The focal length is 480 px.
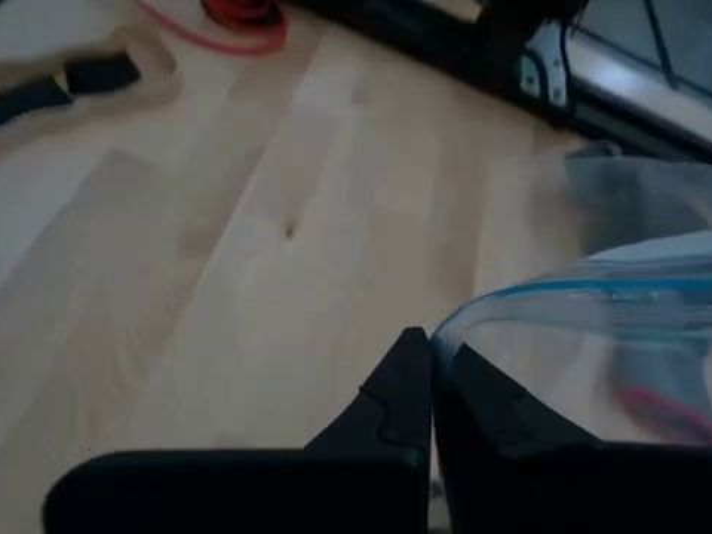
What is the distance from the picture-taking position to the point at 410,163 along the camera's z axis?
0.387 m

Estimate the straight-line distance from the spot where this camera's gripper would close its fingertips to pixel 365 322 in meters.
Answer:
0.194

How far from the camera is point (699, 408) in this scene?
1.037ft

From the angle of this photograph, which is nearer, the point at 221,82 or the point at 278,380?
the point at 278,380

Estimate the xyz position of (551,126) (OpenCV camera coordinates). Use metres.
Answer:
(0.198, -0.142, 0.476)

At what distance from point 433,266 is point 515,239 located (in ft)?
0.280

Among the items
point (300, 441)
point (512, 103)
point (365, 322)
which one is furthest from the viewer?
point (512, 103)

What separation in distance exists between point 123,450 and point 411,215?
0.234 metres

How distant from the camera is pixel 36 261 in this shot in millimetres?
263

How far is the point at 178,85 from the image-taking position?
0.351 metres

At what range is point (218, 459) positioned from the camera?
0.118 feet

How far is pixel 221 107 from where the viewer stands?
1.172 ft

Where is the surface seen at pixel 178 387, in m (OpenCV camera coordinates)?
(-0.091, 0.062, 0.251)

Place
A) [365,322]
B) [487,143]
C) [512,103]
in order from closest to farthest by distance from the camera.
[365,322], [487,143], [512,103]

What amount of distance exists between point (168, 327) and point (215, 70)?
0.703 ft

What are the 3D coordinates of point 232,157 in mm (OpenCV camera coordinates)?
(-85, -75, 336)

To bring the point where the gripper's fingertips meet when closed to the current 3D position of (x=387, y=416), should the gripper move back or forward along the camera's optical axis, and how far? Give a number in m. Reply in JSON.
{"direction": "back", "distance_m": 0.043}

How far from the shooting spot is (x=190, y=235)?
0.975 feet

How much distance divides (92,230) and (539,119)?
1.339 ft

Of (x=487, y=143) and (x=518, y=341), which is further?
(x=487, y=143)

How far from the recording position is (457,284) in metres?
0.339

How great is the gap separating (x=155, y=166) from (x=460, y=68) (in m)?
0.295

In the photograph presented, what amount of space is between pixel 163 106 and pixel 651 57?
3.163 m

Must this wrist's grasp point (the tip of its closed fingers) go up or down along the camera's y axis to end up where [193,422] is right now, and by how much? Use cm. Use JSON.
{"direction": "down", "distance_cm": 5.9}

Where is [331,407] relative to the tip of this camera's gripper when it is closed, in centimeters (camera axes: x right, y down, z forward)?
(-3.0, 5.9, 16.0)

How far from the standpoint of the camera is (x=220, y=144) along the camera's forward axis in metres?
0.339

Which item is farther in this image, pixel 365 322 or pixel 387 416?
pixel 365 322
